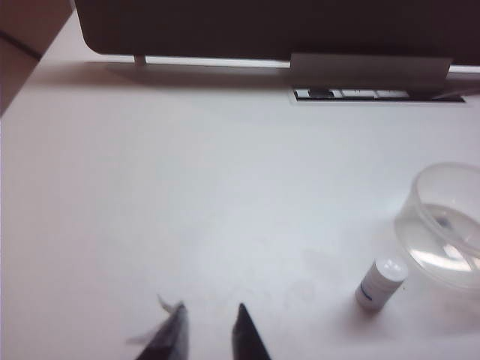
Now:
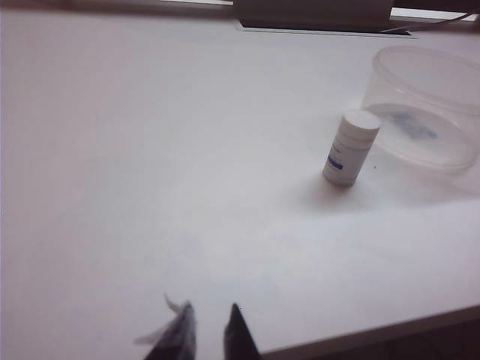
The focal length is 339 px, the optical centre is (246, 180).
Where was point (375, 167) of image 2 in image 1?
[404, 288]
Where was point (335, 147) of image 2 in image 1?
[367, 282]
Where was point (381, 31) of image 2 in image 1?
[434, 98]
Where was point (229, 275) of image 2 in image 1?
out of view
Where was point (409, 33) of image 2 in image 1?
[463, 99]
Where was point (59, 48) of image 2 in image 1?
[139, 136]
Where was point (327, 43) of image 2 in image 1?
[376, 119]
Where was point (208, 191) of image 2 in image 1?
[255, 310]
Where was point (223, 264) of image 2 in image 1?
out of view
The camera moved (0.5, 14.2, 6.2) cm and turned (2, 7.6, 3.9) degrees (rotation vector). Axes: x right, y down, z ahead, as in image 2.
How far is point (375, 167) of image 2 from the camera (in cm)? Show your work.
In image 1: (404, 288)
Lens distortion: small
Without the rotation = (404, 288) rotated by (-2, -7.6, -3.9) degrees = (360, 286)
Parallax in y = 286 - 167 = 119 px
Pixels from centre = 286 - 180 = 106 px
Depth = (focal length × move down - pixels from centre × move ahead) / parallax = (339 × 14.2 - 106 × 6.2) / 119 = (4813.8 - 657.2) / 119 = 4156.6 / 119 = 34.9 cm
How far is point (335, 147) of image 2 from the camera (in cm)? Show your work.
In image 1: (367, 282)
Lens distortion: small
Without the rotation = (367, 282) rotated by (-2, -7.6, -3.9) degrees = (326, 284)
Parallax in y = 284 - 147 = 137 px
Pixels from centre = 284 - 180 = 104 px
Depth = (focal length × move down - pixels from centre × move ahead) / parallax = (339 × 14.2 - 104 × 6.2) / 137 = (4813.8 - 644.8) / 137 = 4169 / 137 = 30.4 cm
